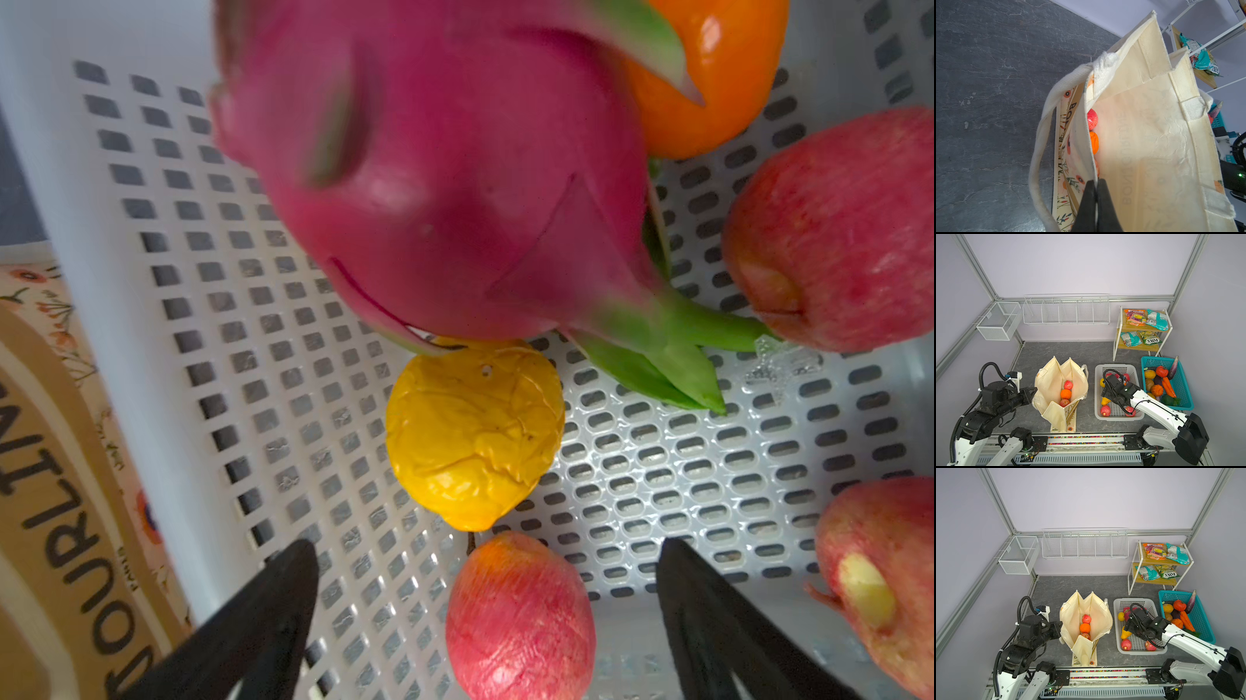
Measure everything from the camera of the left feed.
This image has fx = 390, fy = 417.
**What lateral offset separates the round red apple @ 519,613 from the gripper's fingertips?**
Right by 0.5 in.

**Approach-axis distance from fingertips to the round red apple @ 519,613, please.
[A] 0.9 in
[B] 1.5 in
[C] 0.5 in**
A

